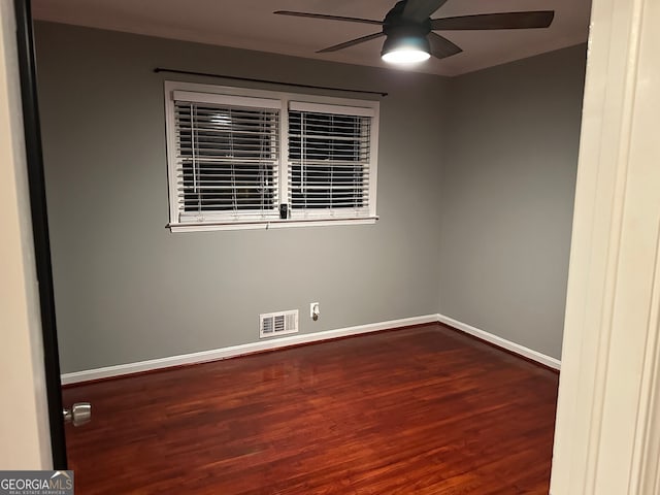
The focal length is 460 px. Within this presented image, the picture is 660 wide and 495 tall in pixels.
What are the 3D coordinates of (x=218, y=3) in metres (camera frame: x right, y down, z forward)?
(-0.67, -1.45, 2.74)

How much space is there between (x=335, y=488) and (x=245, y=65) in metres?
2.98

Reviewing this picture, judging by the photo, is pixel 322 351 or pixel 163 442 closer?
pixel 163 442

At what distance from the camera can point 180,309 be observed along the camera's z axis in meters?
3.60

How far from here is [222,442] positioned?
264 centimetres

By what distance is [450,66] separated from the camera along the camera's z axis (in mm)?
4199

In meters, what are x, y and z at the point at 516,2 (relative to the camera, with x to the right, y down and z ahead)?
(1.08, -1.42, 2.67)

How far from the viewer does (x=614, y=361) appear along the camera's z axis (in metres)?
0.67

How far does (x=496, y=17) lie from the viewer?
2.25 meters

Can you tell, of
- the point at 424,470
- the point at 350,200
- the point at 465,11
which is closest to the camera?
the point at 424,470

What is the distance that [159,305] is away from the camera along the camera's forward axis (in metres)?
3.51

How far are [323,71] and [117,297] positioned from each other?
244 centimetres

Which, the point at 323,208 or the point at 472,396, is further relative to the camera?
the point at 323,208

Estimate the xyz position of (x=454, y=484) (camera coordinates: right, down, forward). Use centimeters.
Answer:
(63, 119, 231)

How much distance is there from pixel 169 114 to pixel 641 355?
11.0 ft

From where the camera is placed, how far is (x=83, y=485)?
7.46 ft

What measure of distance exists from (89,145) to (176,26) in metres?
1.01

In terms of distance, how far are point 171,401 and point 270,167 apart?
1938 mm

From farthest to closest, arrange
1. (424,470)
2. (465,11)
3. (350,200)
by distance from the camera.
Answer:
(350,200), (465,11), (424,470)

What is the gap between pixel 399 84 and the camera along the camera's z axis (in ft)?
13.9

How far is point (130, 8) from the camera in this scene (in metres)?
2.85

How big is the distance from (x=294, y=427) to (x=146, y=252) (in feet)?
5.48

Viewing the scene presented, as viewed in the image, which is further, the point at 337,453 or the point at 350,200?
the point at 350,200
